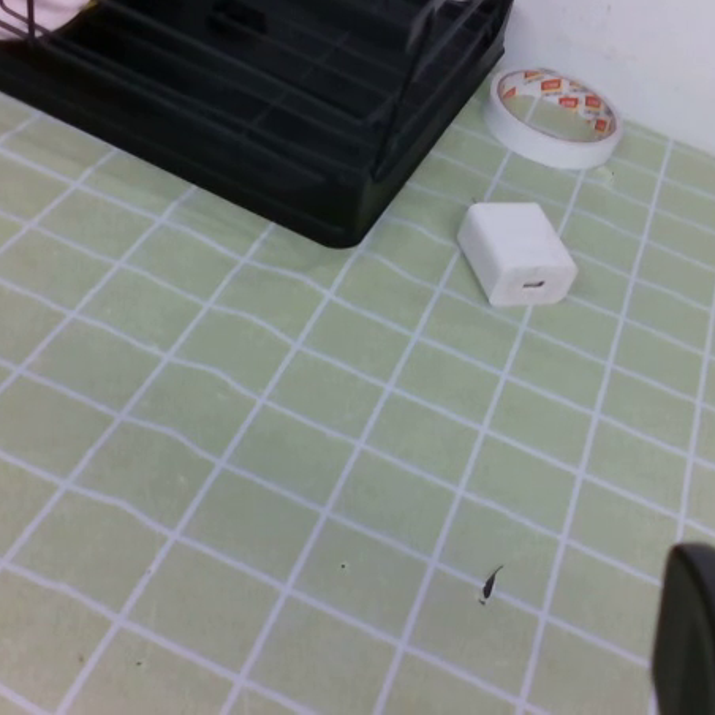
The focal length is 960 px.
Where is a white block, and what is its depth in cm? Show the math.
Pixel: (521, 263)
Opposite edges: (489, 202), (542, 303)
Size in the image = √((542 - 489)² + (303 - 202)²) = 114 px
True size ≈ 6.2 cm
Distance = focal length · true size / size in the image = 960 · 6.2 / 114 = 52.2 cm
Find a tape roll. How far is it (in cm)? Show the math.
Pixel: (541, 114)
Opposite edges: (489, 94), (615, 145)
Size in the image = √((615 - 489)² + (145 - 94)²) = 136 px
True size ≈ 8.8 cm
Distance = focal length · true size / size in the image = 960 · 8.8 / 136 = 62.1 cm
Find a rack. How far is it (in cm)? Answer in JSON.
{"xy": [293, 83], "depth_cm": 59.2}
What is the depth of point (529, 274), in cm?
50.0
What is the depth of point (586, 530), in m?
0.422
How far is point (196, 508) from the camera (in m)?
0.383
